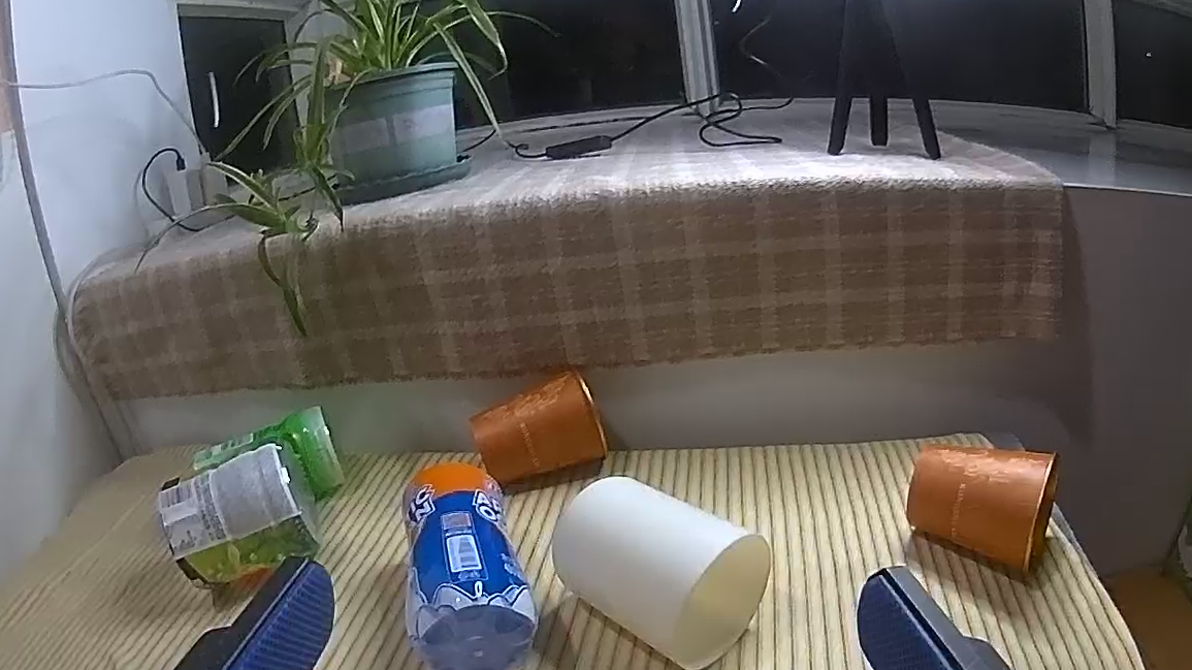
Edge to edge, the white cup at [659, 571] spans 7.0 centimetres.
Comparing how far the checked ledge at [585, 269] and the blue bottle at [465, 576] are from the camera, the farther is the checked ledge.
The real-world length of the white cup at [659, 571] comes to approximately 11.2 centimetres.
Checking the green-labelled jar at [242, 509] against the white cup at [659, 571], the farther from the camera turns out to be the green-labelled jar.
